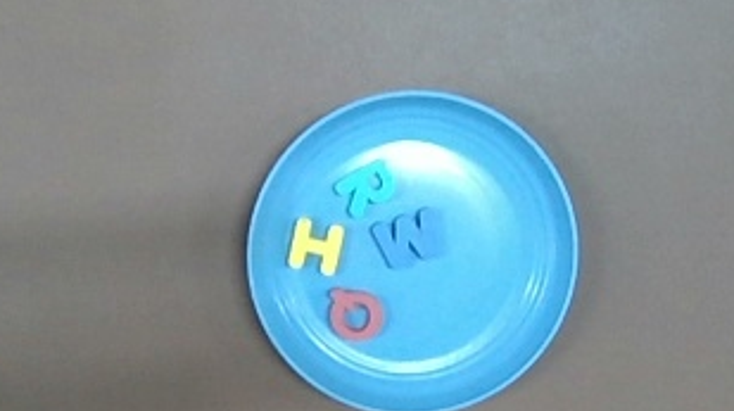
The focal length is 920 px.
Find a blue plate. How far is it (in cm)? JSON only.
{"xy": [414, 253], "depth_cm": 56.4}
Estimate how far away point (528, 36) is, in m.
0.546
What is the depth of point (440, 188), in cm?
55.7
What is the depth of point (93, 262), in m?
0.577
